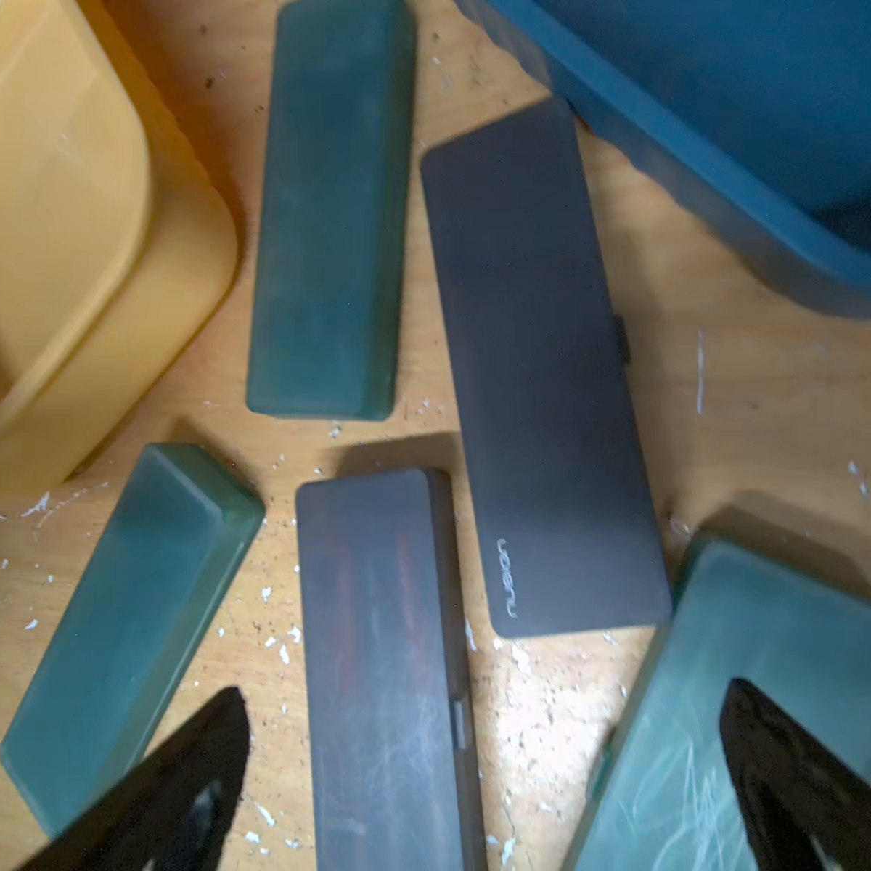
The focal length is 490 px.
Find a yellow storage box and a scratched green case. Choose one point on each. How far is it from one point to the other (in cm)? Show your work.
Yellow storage box: pixel (7, 234), depth ~ 33.4 cm
Scratched green case: pixel (186, 518), depth ~ 24.4 cm
Offset across the image ~ 24.3 cm
Depth offset = 33.4 - 24.4 = 9.0 cm
Straight-line distance = sqrt(offset across the image**2 + depth offset**2) = sqrt(24.3**2 + 9.0**2) = 25.9 cm
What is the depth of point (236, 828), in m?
0.250
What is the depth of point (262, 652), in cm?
25.3
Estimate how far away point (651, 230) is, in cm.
20.3
